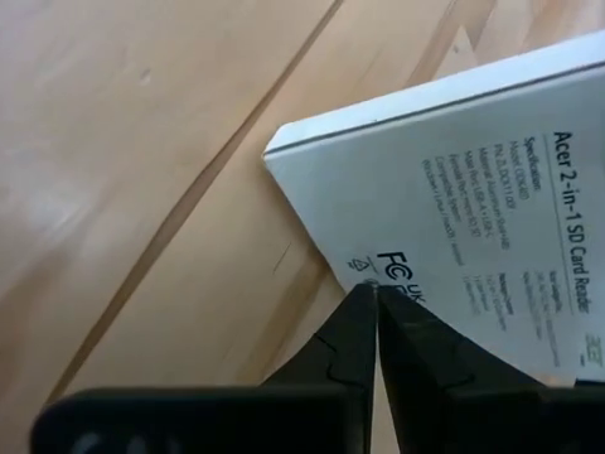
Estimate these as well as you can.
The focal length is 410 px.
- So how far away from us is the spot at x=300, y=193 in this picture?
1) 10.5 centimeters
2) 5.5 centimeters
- 1) 10.5 centimeters
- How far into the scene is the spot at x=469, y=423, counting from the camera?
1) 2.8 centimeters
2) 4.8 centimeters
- 2) 4.8 centimeters
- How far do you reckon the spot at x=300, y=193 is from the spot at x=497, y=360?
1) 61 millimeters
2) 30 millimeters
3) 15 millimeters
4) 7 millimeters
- 1) 61 millimeters
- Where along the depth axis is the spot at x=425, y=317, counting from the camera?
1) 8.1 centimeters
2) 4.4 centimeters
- 1) 8.1 centimeters
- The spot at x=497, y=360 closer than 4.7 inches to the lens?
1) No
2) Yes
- 2) Yes
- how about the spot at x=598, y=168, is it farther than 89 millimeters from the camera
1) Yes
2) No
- 2) No
